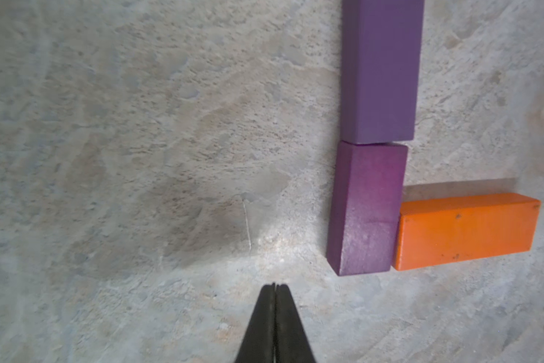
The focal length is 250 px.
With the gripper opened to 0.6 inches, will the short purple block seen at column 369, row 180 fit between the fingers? no
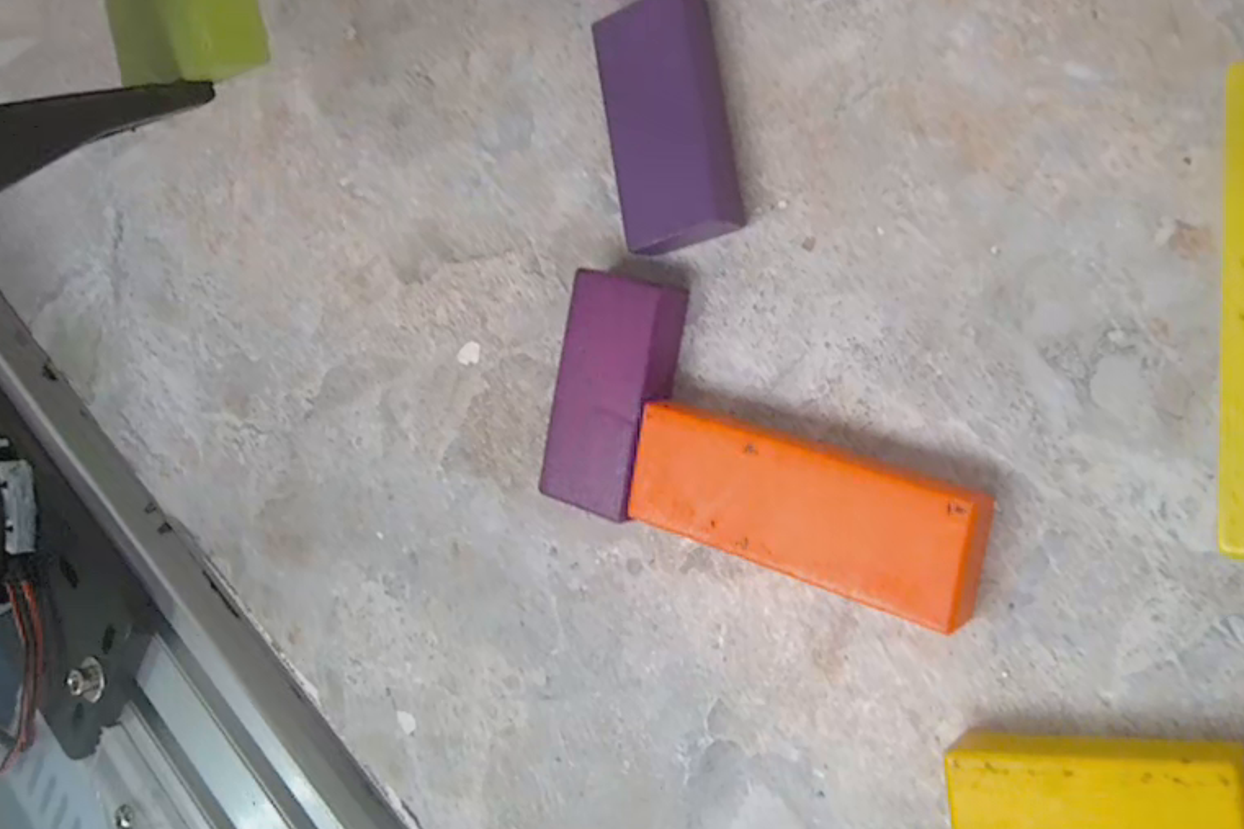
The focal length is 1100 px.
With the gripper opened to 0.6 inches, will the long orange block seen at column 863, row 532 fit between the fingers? no
